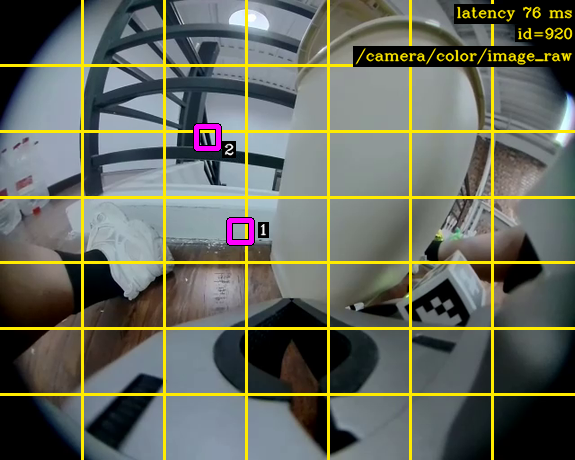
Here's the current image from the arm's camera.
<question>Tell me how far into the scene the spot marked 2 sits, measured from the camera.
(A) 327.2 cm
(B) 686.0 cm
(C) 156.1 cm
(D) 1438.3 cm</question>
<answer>C</answer>
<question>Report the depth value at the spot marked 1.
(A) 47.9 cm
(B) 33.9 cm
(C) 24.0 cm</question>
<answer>B</answer>
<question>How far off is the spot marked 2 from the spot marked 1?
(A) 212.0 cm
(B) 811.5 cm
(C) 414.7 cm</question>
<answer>A</answer>
